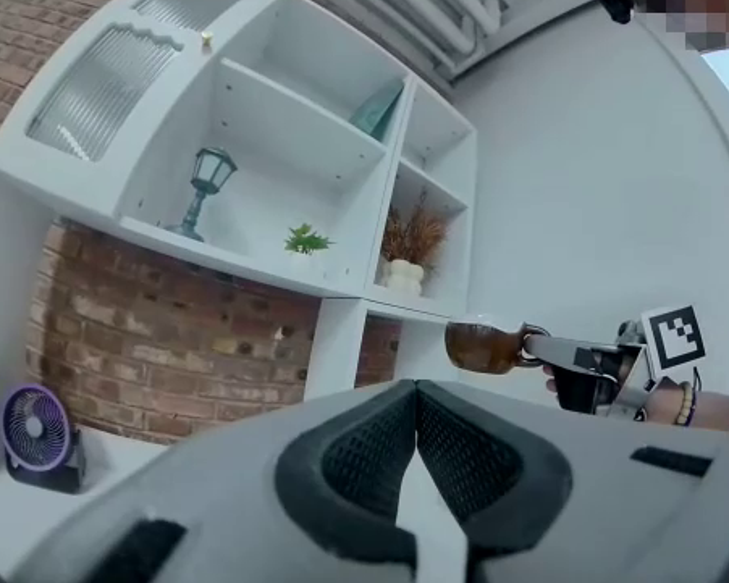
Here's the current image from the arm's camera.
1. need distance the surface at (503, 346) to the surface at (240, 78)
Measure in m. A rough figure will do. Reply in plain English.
Roughly 0.62 meters.
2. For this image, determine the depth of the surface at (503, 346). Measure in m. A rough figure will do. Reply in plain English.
The surface at (503, 346) sits about 0.26 meters away.
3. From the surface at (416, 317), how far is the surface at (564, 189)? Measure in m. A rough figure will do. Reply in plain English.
Approximately 0.64 meters.
